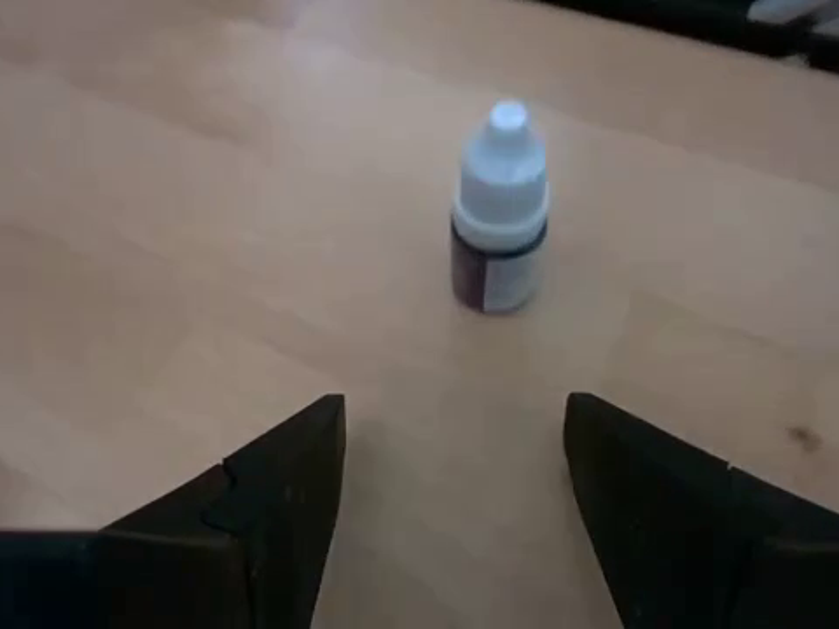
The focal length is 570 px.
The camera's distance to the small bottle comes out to 100 millimetres.
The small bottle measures 17 millimetres across.
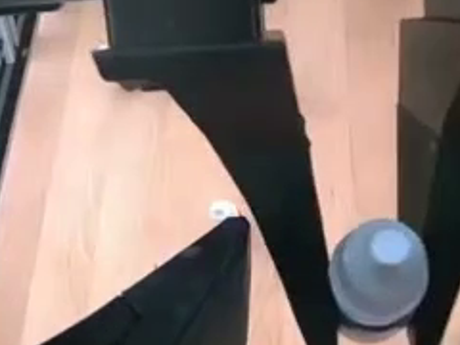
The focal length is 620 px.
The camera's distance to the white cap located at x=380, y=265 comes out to 102 millimetres.
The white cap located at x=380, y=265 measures 18 millimetres across.
